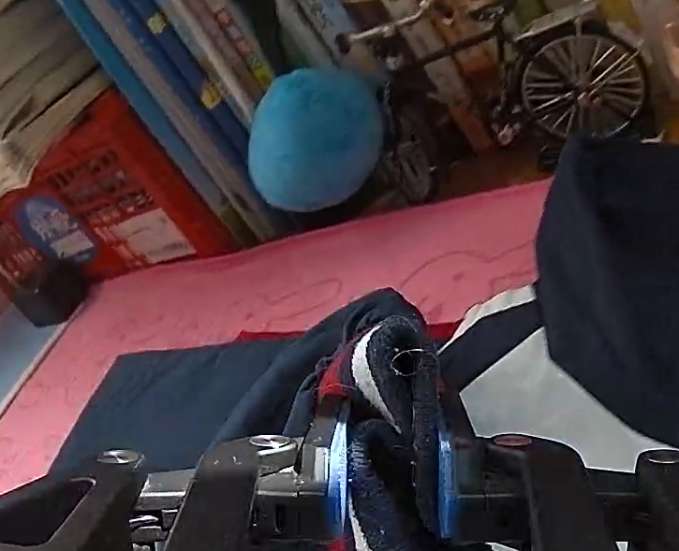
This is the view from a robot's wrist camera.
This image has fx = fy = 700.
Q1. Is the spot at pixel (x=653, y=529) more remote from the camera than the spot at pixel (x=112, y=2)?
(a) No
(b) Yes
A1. (a)

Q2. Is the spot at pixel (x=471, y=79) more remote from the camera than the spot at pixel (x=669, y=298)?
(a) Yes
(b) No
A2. (a)

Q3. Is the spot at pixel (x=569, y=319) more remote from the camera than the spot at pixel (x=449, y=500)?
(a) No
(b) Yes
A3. (b)

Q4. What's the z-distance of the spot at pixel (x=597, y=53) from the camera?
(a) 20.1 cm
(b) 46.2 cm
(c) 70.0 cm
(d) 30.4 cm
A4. (d)

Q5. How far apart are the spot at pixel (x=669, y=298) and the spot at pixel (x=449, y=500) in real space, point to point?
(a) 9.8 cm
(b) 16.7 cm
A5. (b)

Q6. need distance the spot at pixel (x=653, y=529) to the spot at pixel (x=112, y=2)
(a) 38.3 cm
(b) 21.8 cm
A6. (a)

